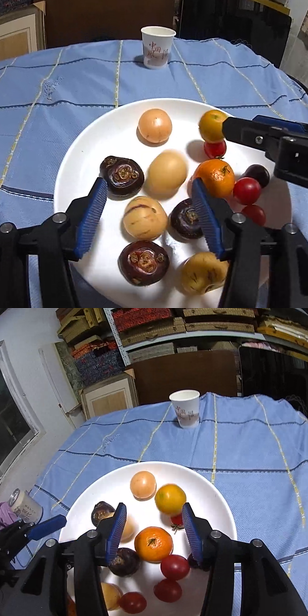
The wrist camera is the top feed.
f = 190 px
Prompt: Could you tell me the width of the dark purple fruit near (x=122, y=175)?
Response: Approximately 44 millimeters.

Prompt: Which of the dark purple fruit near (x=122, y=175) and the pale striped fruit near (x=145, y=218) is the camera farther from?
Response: My answer is the dark purple fruit.

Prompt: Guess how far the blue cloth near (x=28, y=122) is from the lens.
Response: The camera is 258 millimeters from the blue cloth near (x=28, y=122).

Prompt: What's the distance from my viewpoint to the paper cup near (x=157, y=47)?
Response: 351 millimeters from the camera.

